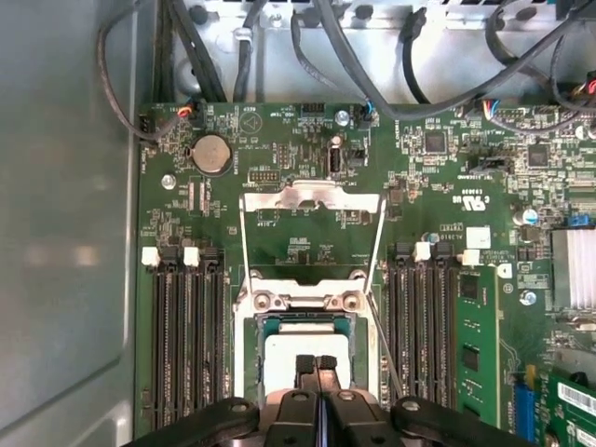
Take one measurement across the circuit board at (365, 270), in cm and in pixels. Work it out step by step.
Real size: about 22.4 cm
Edges: (138, 270), (552, 270)
Apparent size = 552 - 138 = 414 px
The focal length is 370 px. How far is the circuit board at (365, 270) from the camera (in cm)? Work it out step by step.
Distance = focal length * real size / apparent size = 370 * 22.4 / 414 = 20.0 cm
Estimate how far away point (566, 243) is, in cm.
19.2
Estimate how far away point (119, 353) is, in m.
0.181
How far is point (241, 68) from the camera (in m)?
0.218
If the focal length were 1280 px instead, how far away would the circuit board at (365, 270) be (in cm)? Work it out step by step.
Distance = focal length * real size / apparent size = 1280 * 22.4 / 414 = 69.3 cm
